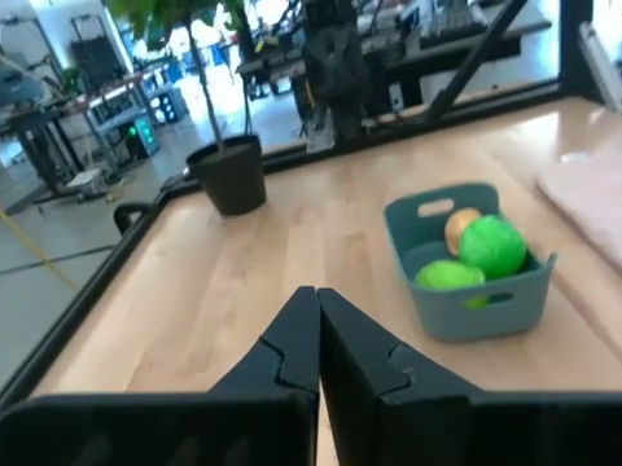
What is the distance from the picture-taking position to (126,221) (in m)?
0.734

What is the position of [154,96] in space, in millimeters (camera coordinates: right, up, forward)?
(-2032, 1776, 5321)

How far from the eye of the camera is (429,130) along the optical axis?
0.748m

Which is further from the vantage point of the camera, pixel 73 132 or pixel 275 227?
pixel 73 132

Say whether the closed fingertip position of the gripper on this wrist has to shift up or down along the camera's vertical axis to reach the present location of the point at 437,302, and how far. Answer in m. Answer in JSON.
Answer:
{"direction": "down", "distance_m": 0.029}

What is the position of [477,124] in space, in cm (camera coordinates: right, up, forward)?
(27.5, 18.0, 71.7)

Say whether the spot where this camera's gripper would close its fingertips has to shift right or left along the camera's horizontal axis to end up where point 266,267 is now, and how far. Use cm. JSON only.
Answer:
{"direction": "left", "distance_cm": 5.6}

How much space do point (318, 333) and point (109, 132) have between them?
5372mm

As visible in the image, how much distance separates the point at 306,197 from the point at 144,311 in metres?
0.289

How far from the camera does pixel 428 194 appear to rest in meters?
0.423

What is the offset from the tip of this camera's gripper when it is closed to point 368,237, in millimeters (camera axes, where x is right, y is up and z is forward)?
(63, 15, 383)

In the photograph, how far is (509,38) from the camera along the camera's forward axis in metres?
0.953

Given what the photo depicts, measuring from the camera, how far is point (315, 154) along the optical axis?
767 mm

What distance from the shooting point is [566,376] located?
281 mm

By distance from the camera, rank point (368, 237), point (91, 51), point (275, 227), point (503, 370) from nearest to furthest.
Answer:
point (503, 370) < point (368, 237) < point (275, 227) < point (91, 51)

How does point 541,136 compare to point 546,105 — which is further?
point 546,105

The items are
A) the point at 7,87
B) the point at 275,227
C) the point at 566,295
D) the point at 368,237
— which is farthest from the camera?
the point at 7,87

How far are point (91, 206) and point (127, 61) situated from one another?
2195 millimetres

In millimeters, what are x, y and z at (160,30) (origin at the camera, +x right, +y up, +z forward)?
(-190, 255, 514)

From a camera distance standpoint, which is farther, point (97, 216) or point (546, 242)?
point (97, 216)

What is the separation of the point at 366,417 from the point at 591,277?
0.357m

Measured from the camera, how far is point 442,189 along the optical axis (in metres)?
0.422

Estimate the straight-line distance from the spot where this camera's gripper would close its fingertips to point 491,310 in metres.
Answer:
0.240

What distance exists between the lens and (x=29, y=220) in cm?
415.2

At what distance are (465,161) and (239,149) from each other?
0.340m

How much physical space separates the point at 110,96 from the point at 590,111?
524.6 centimetres

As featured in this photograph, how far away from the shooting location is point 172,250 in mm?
604
